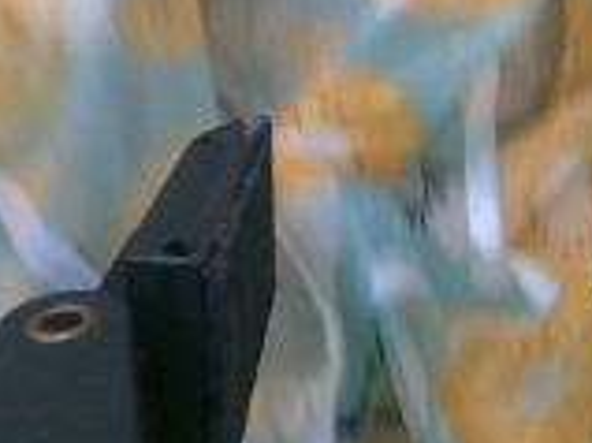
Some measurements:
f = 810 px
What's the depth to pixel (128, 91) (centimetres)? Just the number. 14.2
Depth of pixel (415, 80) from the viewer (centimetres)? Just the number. 15.7
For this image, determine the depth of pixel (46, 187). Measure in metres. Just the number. 0.134
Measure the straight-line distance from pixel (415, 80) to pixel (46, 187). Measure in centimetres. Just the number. 7.1
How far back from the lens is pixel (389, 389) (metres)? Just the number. 0.159
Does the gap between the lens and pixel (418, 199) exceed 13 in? no
